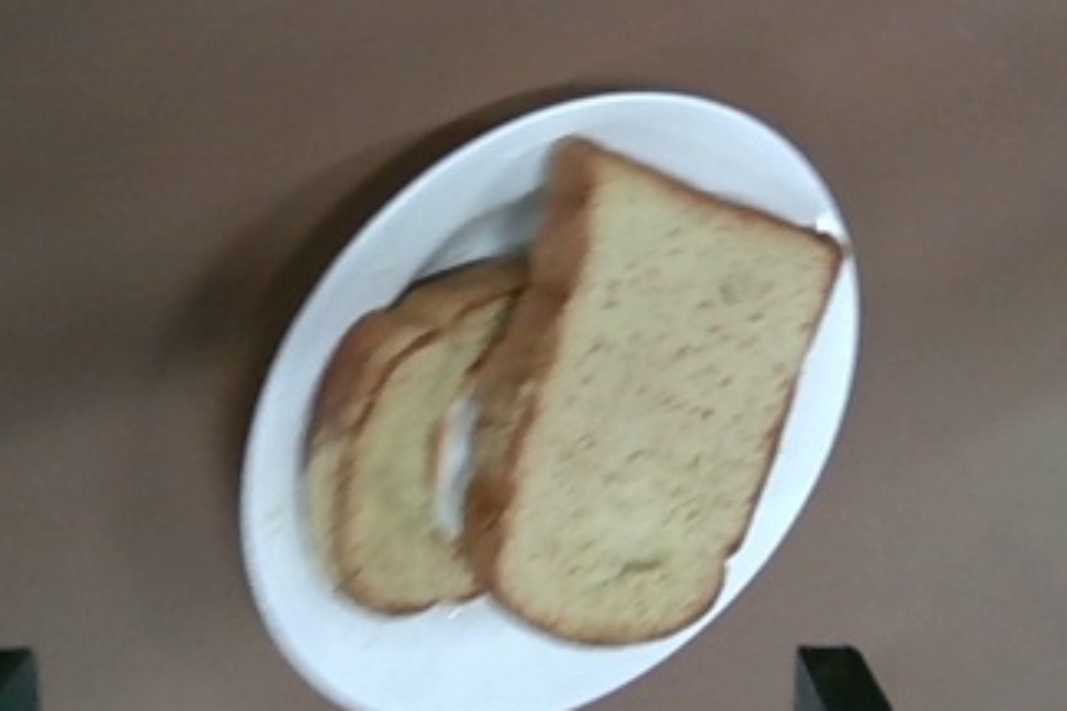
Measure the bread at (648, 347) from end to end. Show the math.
Actual size: about 13.8 cm
Edge pixels: (551, 628), (702, 193)
Apparent size = sqrt((702 - 551)^2 + (628 - 193)^2) = 460 px
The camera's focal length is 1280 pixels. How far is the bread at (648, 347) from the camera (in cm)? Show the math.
Depth = focal length * actual size / apparent size = 1280 * 13.8 / 460 = 38.4 cm
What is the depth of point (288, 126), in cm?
36.0
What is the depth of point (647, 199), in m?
0.37
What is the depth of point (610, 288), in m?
0.37
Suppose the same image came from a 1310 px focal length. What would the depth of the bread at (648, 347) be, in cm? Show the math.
Depth = focal length * actual size / apparent size = 1310 * 13.8 / 460 = 39.3 cm
